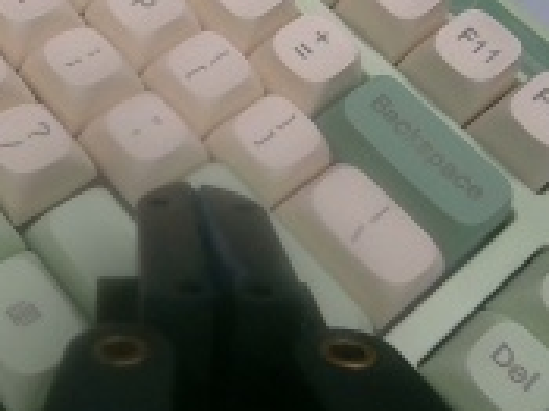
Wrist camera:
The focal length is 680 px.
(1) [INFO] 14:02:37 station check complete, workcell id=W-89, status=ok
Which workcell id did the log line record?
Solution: The log line recorded workcell id W-89.
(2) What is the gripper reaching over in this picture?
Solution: A computer keyboard
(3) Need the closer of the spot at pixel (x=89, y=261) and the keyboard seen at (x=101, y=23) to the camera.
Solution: The closer one is the spot at pixel (x=89, y=261).
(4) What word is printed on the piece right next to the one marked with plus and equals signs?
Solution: The piece next to the plus and equals one says Backspace.
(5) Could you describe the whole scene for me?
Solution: This is a slightly blurry close-up of a computer keyboard with cream and green keys, seen at an angle. A dark two-jawed gripper with brass-coloured rings reaches in from the bottom of the view. Labels such as Backspace, F11 and Del can be read on some keys.
